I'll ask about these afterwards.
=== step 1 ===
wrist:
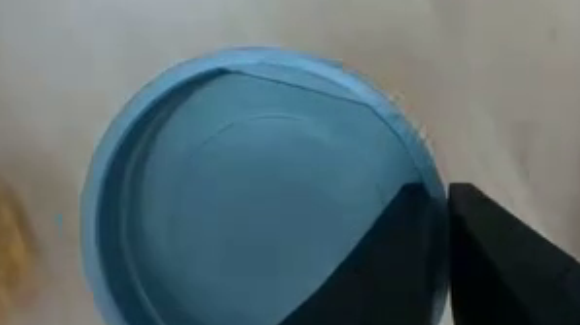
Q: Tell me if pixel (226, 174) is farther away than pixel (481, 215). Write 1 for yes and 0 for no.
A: 1
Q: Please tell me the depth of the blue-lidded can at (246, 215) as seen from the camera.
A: 12.1 centimeters
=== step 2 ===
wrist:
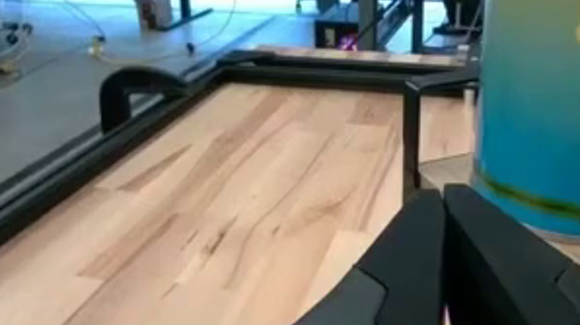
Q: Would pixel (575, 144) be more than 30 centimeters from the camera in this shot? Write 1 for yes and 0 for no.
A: 0
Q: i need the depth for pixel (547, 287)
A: 6.7 centimeters
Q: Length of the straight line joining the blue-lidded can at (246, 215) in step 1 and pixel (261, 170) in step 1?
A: 0.9 centimeters
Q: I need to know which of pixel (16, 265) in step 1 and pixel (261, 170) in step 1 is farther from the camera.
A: pixel (16, 265) in step 1
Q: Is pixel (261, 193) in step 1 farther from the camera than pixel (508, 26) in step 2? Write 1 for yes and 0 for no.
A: 0
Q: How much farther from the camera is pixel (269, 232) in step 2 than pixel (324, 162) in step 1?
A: 37.0 centimeters
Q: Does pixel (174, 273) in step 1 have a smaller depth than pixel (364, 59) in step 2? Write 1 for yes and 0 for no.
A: 1
